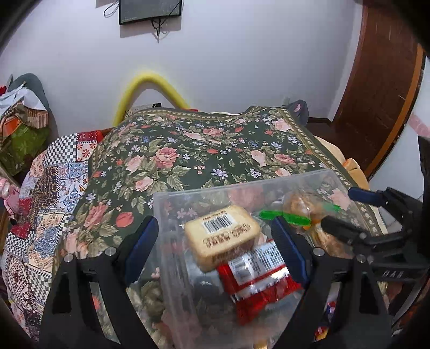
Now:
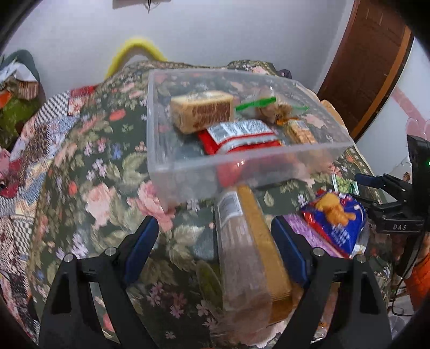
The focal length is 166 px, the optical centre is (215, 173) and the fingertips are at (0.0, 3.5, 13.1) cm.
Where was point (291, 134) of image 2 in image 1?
[316, 238]
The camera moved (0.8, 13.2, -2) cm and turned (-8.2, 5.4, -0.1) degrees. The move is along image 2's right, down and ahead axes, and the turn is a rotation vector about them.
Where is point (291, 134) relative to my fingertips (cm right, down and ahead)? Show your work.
In image 1: (316, 238)
Lens distortion: too large to triangulate
Estimated depth ≈ 24.0 cm
Right of the camera ≈ 12.2 cm
Down from the camera ≈ -6.2 cm
Offset = (right, down, depth) - fingertips = (12.2, -6.2, 24.0) - (0.0, 3.5, 13.1) = (12.2, -9.7, 10.9) cm
Would the fingertips close on that exact spot? no
